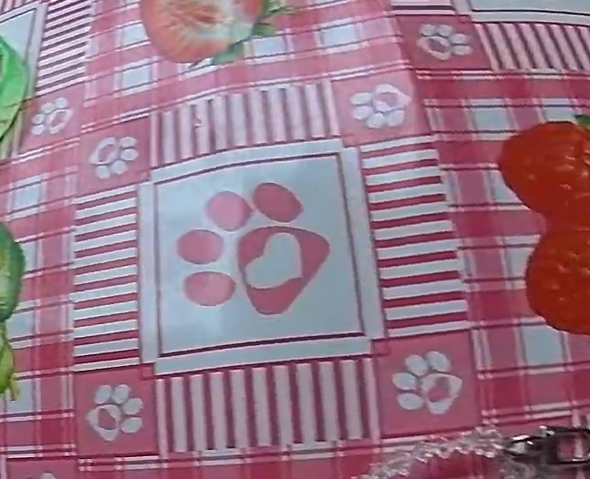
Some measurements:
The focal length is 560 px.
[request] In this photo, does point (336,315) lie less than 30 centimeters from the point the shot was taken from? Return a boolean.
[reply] True
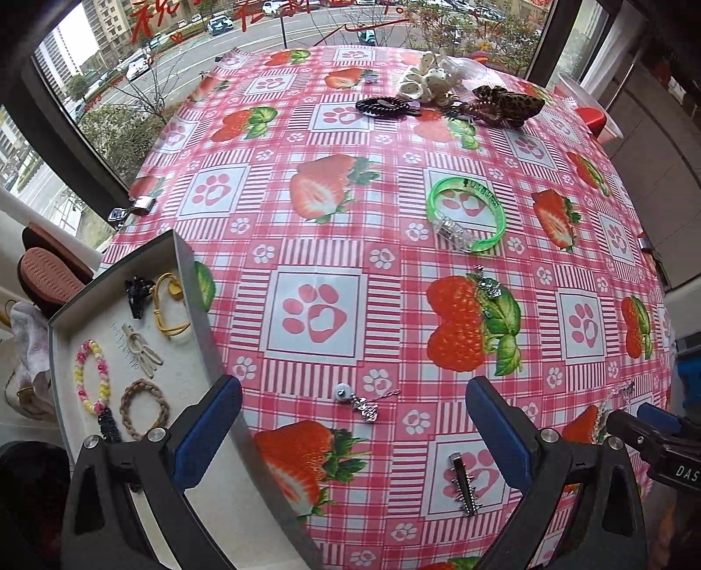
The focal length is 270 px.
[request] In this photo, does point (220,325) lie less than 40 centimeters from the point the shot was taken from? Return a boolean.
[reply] True
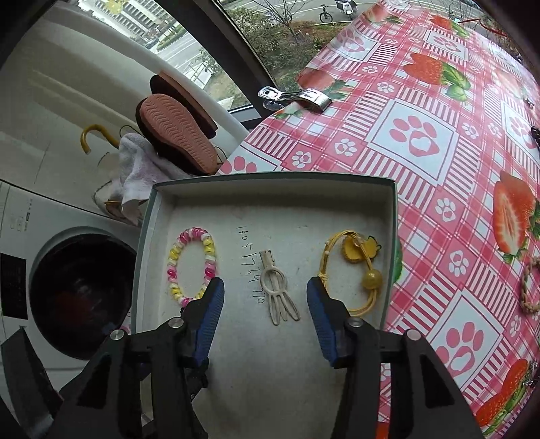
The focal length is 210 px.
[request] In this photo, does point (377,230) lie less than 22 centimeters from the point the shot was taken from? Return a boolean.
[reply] True
